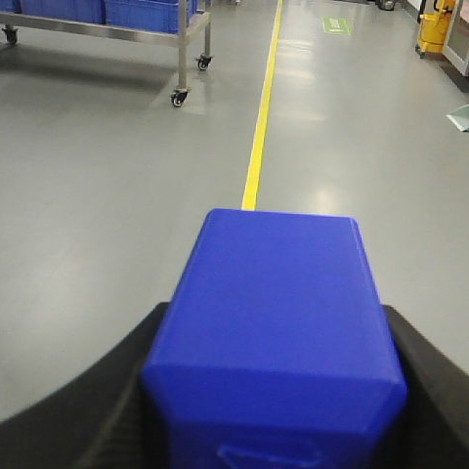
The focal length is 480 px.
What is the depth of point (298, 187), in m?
2.195
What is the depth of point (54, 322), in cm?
139.5
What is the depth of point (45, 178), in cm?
202.3
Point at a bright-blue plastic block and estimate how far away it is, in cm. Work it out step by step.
Pixel: (272, 371)
Endpoints: (156, 339), (391, 339)
Apparent size = 391 - 156 = 235 px
Real size: about 4.5 cm
Depth = focal length * real size / apparent size = 480 * 4.5 / 235 = 9.2 cm
